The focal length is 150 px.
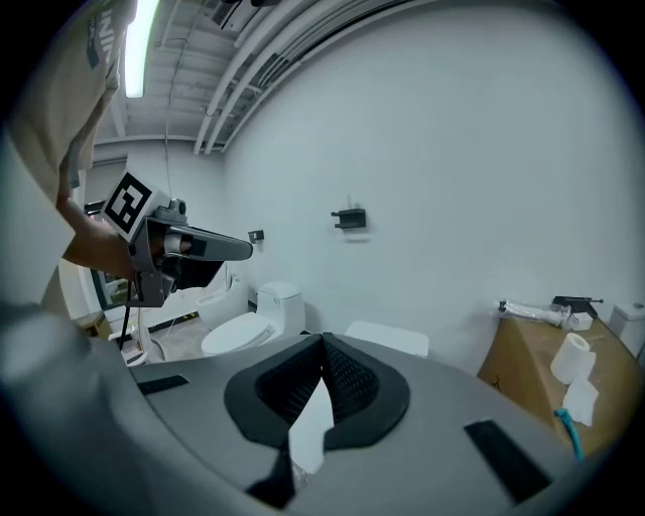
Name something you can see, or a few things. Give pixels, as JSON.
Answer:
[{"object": "strip light", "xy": [142, 39]}]

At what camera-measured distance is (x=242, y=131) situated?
149.7 cm

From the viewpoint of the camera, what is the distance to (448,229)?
21.54 inches

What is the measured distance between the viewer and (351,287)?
0.953 m

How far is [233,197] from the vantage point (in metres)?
1.908

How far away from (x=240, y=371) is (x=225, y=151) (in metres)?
3.082

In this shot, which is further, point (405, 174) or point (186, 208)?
point (186, 208)

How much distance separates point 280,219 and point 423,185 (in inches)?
42.69

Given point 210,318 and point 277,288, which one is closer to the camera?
point 277,288

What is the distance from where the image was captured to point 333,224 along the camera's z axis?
3.087 ft

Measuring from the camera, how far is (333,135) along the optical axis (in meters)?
0.789

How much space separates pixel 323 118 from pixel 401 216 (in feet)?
2.720

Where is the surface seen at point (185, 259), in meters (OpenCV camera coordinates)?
(-0.180, -0.001, 0.161)

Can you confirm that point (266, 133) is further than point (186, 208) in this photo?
No

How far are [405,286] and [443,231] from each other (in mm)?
329

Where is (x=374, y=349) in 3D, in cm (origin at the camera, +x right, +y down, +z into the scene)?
(3.0, 5.2, 7.9)

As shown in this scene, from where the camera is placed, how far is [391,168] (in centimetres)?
64.4

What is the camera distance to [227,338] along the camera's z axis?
790 mm
